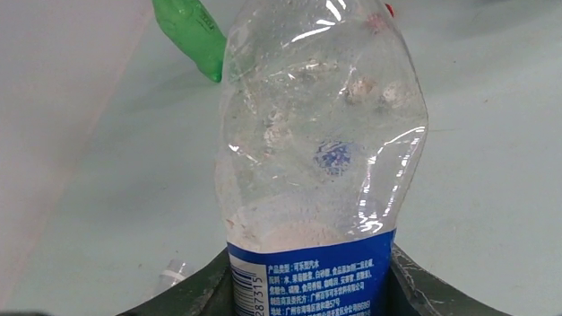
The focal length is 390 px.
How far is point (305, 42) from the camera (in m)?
0.10
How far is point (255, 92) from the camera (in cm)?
9.7
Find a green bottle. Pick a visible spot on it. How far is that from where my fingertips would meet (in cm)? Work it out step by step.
Where the fingertips would meet: pixel (316, 243), depth ≈ 14.9 cm
Green bottle: pixel (184, 19), depth ≈ 47.6 cm
Ahead = object depth - fingertip depth = 47.6 - 14.9 = 32.7 cm
Right of the fingertips ≈ -17.0 cm
Down from the fingertips ≈ -23.9 cm
Total distance = sqrt(ahead^2 + right^2 + down^2) = sqrt(32.7^2 + (-17.0)^2 + (-23.9)^2) = 43.9 cm
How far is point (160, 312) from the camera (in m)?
0.08
